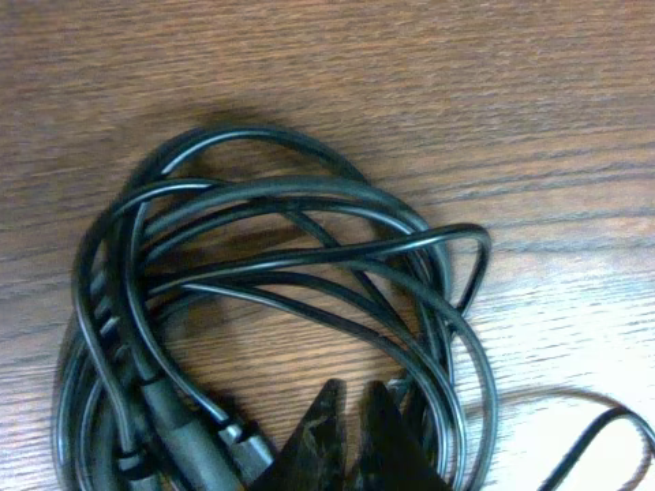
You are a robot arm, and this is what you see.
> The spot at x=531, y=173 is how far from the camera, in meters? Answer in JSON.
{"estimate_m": 0.125}
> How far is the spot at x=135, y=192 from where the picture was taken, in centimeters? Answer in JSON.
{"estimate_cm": 10.2}
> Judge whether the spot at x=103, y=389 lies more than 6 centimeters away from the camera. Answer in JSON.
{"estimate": true}
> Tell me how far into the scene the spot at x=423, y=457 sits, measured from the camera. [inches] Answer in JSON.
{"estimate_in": 2.5}
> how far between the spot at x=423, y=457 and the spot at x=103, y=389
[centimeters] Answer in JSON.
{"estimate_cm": 8.6}
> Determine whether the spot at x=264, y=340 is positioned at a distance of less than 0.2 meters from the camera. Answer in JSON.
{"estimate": true}
